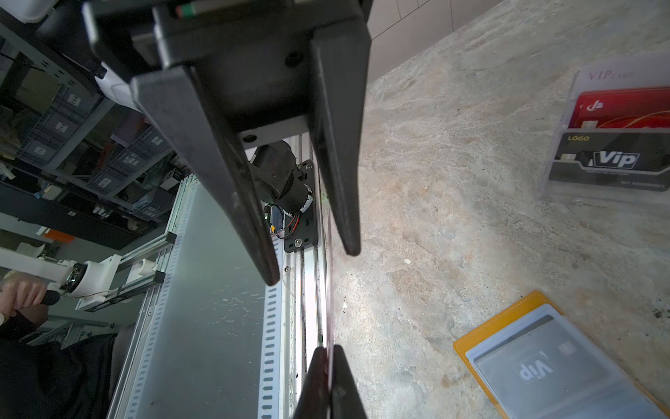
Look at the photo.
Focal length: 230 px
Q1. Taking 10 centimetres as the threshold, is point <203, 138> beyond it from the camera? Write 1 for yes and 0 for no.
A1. 0

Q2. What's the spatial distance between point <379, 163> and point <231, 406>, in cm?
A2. roughly 46.0 centimetres

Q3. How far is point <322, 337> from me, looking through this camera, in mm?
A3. roughly 352 millimetres

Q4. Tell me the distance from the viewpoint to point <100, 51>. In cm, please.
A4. roughly 7.5 centimetres

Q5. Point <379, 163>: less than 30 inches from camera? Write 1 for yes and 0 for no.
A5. 1

